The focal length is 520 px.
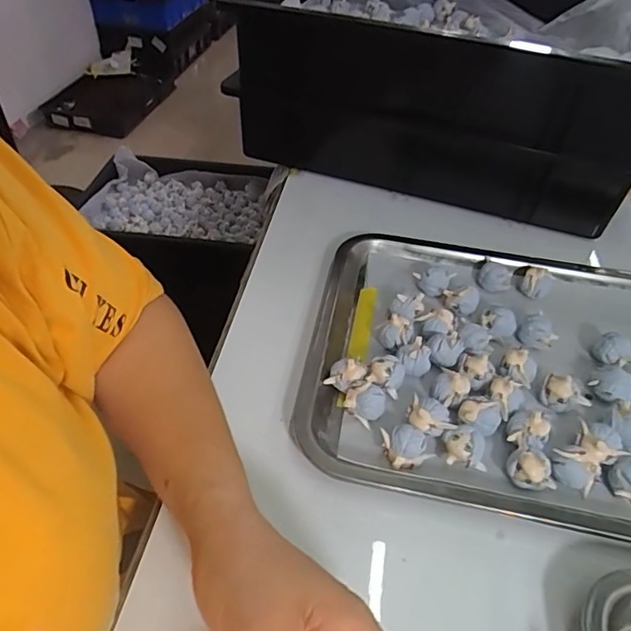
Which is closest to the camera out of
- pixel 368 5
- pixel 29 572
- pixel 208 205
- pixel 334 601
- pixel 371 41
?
pixel 29 572

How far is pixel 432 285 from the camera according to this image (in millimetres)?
471

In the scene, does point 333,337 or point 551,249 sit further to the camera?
point 551,249

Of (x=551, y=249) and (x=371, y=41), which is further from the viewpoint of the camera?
(x=551, y=249)

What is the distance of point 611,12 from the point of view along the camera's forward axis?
0.618 meters

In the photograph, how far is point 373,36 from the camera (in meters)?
0.479

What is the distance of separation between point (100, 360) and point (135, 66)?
2.707 m

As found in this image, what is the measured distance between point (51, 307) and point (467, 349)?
0.999 ft

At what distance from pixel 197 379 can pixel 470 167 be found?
426mm

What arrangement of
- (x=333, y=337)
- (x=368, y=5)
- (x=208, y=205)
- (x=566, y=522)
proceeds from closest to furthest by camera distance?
(x=566, y=522)
(x=333, y=337)
(x=368, y=5)
(x=208, y=205)

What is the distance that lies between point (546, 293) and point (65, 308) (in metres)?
0.411

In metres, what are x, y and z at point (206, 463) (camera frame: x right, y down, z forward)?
(-0.056, 0.076, 0.266)

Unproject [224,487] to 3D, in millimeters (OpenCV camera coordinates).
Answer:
(-45, 85, 256)

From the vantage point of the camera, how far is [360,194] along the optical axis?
1.982 feet

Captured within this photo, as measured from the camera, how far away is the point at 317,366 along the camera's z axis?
39.4 centimetres

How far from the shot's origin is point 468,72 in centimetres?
47.2

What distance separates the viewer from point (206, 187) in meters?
1.141

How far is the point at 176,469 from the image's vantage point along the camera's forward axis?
0.273 metres

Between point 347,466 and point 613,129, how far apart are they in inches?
15.12

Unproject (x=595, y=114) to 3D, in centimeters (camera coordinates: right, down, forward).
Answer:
(24.7, -17.8, 46.7)

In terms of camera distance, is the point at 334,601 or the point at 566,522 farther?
the point at 566,522

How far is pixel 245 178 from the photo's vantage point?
114.0cm

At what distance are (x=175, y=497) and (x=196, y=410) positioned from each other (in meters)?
0.049
